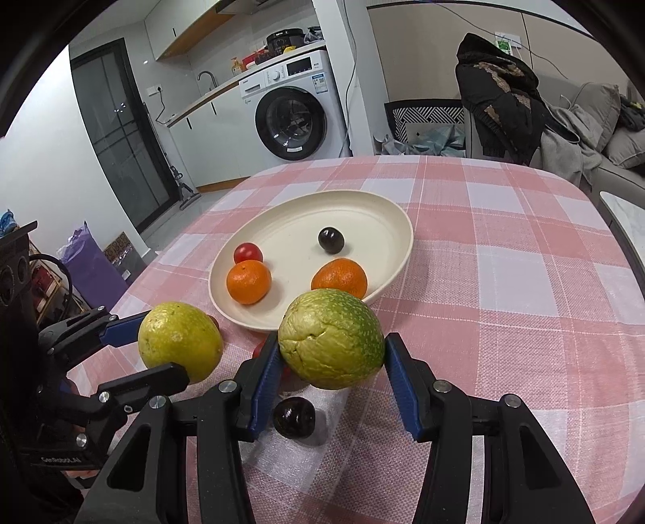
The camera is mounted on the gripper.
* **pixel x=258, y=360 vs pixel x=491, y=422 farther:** pixel x=258, y=360
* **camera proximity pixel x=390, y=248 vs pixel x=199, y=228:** pixel x=390, y=248
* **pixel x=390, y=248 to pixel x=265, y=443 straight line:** 18.7 cm
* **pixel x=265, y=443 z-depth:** 12.6 cm
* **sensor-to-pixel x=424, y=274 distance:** 19.6 cm
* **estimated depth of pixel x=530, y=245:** 18.7 cm
